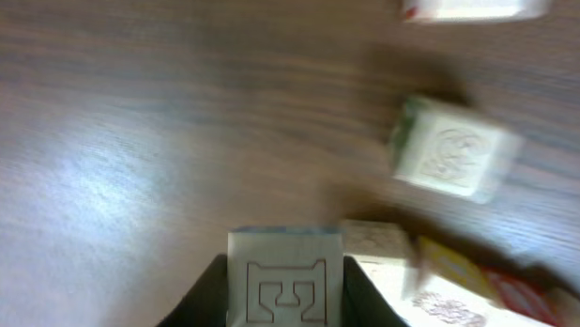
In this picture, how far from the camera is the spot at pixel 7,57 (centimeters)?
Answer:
It's 16 centimeters away.
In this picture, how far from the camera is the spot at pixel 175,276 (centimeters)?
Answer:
It's 20 centimeters away.
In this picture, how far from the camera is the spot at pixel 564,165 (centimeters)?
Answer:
It's 13 centimeters away.
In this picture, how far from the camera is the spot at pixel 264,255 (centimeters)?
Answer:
It's 8 centimeters away.
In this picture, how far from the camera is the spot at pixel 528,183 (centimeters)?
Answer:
It's 14 centimeters away.
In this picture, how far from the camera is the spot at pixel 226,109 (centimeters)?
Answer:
It's 15 centimeters away.
